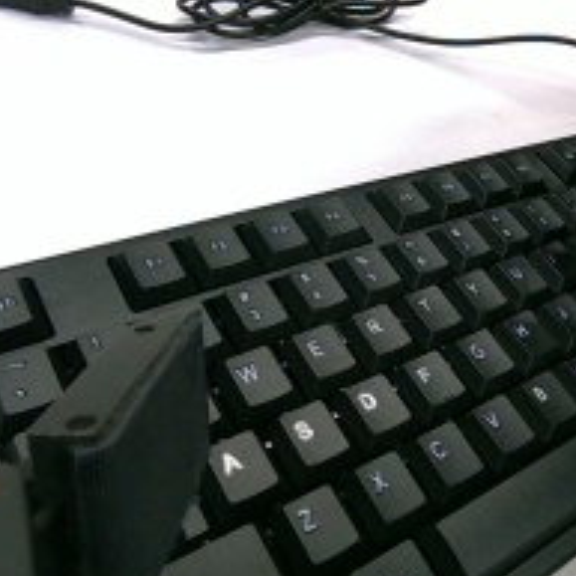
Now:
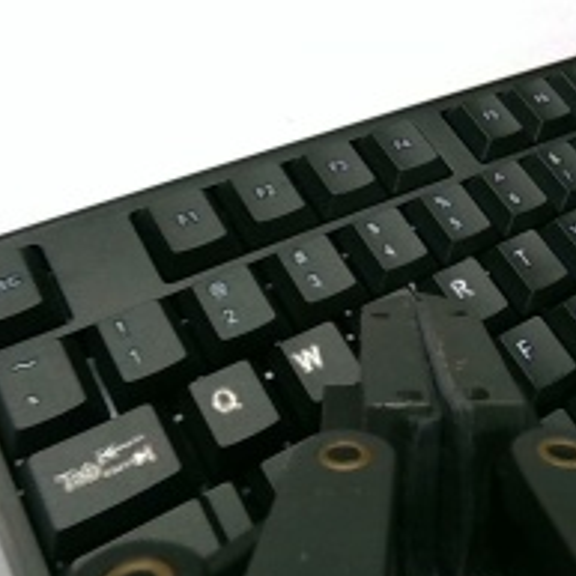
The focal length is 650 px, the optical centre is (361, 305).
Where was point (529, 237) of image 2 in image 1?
[432, 290]
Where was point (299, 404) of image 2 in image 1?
[238, 407]
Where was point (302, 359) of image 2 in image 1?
[242, 374]
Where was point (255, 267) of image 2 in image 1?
[207, 303]
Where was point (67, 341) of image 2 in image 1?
[50, 352]
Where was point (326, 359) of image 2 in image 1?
[261, 375]
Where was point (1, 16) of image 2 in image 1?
[4, 103]
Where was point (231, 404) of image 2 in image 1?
hidden
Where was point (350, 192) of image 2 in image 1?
[288, 250]
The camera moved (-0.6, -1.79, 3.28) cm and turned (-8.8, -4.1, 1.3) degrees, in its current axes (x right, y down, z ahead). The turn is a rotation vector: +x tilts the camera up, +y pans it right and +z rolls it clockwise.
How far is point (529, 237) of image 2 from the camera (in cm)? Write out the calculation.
In image 1: (432, 290)
Lens distortion: small
With the camera's turn undone = (432, 290) rotated by (8.8, 4.1, -1.3) degrees = (480, 186)
Shift in y = 186 − 237 = -51 px
Pixels from centre = 186 − 305 = -119 px
Depth = (focal length × move down − pixels from centre × move ahead) ÷ shift = (650 × (-1.79) − (-119) × 3.28) ÷ (-51) = (-1163.5 − (-390.32)) ÷ (-51) = -773.18 ÷ (-51) = 15.2 cm
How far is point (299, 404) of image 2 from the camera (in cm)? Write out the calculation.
In image 1: (238, 407)
Lens distortion: small
With the camera's turn undone = (238, 407) rotated by (8.8, 4.1, -1.3) degrees = (288, 308)
Shift in y = 308 − 404 = -96 px
Pixels from centre = 308 − 305 = 3 px
Depth = (focal length × move down − pixels from centre × move ahead) ÷ shift = (650 × (-1.79) − 3 × 3.28) ÷ (-96) = (-1163.5 − 9.84) ÷ (-96) = -1173.34 ÷ (-96) = 12.2 cm
